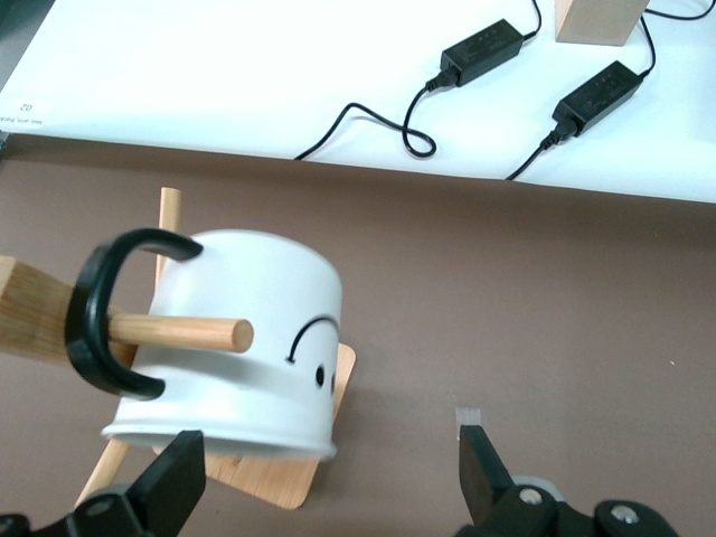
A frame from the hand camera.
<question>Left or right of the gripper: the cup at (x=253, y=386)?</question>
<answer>left</answer>
